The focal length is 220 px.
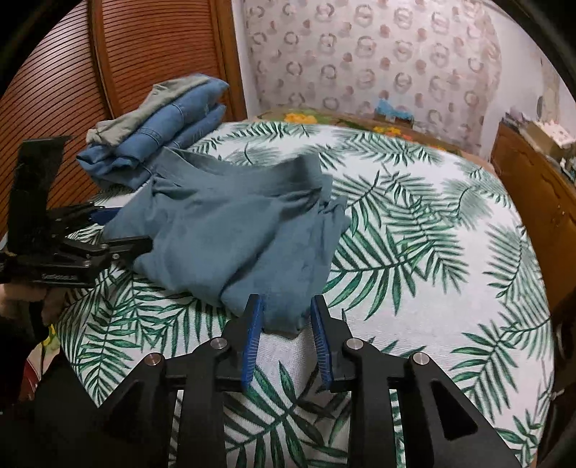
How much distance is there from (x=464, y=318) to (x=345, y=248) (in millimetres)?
118

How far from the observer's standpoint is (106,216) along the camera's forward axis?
191mm

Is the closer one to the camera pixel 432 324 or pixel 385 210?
pixel 432 324

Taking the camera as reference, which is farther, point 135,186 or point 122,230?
point 135,186

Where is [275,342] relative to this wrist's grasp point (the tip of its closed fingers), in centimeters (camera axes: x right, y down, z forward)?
(-0.7, 2.3, 0.8)

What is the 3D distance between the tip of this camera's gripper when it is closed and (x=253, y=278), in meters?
0.038

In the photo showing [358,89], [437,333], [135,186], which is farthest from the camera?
[358,89]

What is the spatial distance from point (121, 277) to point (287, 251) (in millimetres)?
162

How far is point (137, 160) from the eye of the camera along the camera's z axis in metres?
0.259

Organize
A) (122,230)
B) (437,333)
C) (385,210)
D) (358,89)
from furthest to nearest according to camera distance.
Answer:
(358,89) → (385,210) → (122,230) → (437,333)

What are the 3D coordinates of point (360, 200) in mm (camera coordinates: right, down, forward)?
(79, -51, 223)

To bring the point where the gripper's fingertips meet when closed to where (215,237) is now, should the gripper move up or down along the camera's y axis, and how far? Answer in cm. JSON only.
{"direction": "up", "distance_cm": 4.6}

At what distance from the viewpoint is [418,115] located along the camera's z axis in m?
1.413

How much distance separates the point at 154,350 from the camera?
5.29 inches

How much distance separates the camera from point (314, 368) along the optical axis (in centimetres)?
12.4

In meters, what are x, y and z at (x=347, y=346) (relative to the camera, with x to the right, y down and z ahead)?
(0.023, 0.036, 0.076)

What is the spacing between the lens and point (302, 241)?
175 millimetres

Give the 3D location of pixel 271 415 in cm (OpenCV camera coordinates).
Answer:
(-0.8, 9.6, 10.5)

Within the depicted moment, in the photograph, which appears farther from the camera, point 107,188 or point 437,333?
point 107,188

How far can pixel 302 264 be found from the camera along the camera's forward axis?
0.528 ft

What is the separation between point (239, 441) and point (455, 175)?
402mm

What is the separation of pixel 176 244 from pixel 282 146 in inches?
9.55

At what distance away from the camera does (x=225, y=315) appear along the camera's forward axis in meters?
0.153

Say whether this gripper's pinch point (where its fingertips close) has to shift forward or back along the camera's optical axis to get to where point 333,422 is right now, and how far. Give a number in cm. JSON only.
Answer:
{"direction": "back", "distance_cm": 3.0}

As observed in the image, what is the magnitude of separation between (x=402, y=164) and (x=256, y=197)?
0.224 m

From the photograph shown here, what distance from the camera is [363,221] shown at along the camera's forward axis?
203 mm

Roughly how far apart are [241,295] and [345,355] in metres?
0.087
